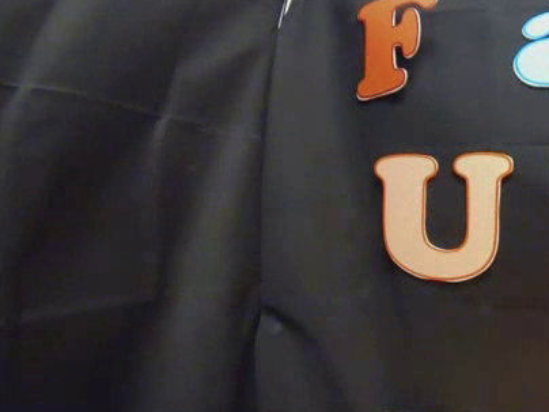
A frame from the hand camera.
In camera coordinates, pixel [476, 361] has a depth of 86.9 cm.
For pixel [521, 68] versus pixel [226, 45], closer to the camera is pixel [521, 68].
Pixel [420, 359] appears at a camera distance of 95.6 cm.
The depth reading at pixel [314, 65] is 116.2 cm.
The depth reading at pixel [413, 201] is 97.6 cm.
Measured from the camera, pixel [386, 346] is 101.4 cm away.
